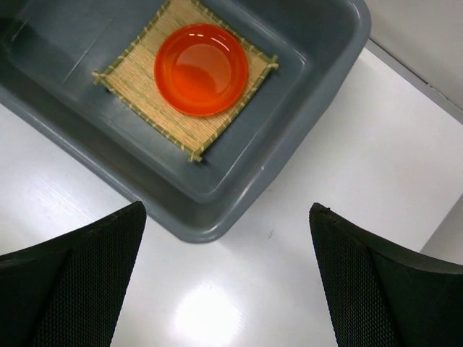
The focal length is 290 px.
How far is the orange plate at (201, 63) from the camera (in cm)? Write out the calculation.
True size: about 15.2 cm
Opposite edges: (168, 102), (233, 37)
Size in pixels = sqrt((233 - 168)^2 + (102 - 37)^2) = 92 px
Depth = focal length * true size / size in pixels = 290 * 15.2 / 92 = 47.9 cm
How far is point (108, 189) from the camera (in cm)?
48.3
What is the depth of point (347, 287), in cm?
9.7
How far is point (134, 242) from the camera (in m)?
0.133
